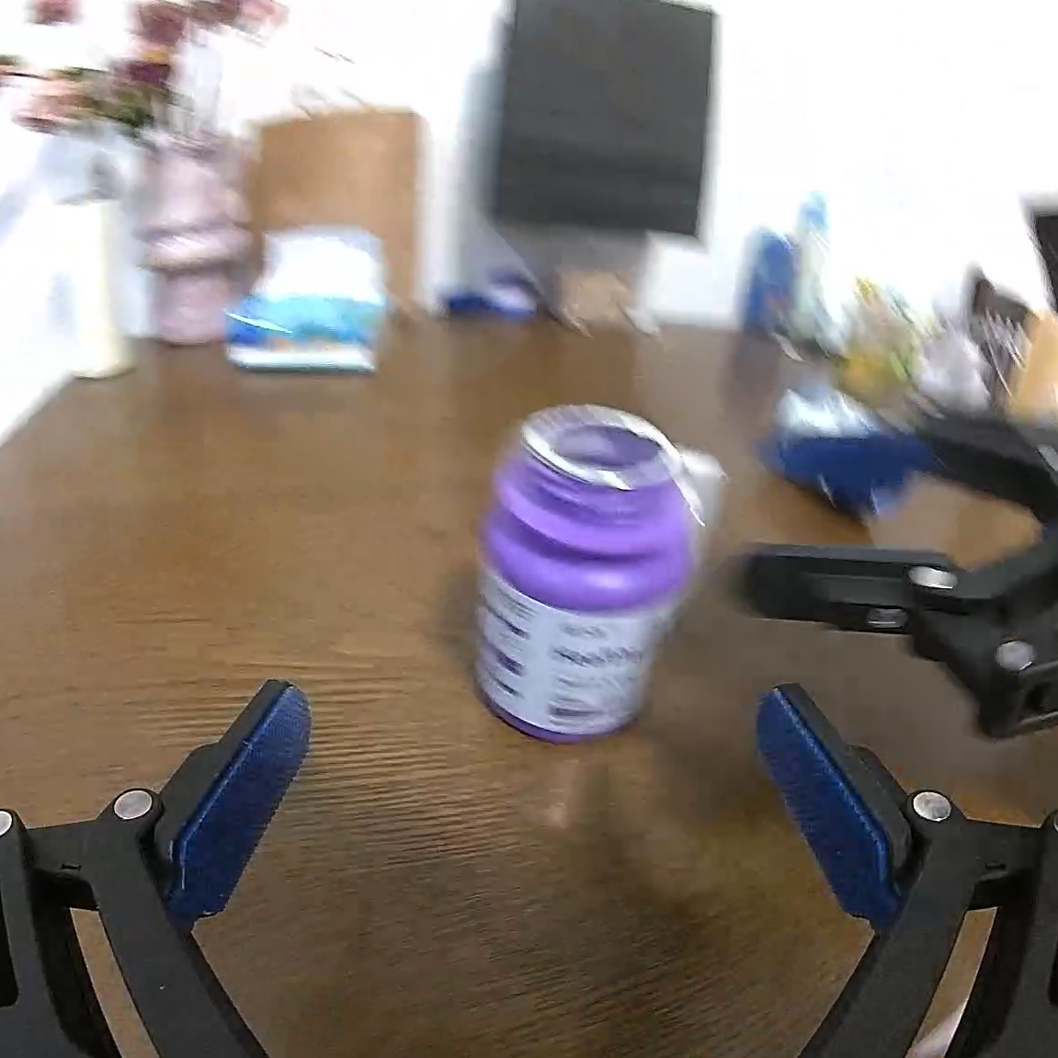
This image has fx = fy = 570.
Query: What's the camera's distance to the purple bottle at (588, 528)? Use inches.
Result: Close to 5.9 in.
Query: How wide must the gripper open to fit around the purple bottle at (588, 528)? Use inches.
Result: Looks like 2.4 in.
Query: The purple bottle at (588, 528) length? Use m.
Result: I'd put the purple bottle at (588, 528) at 0.111 m.
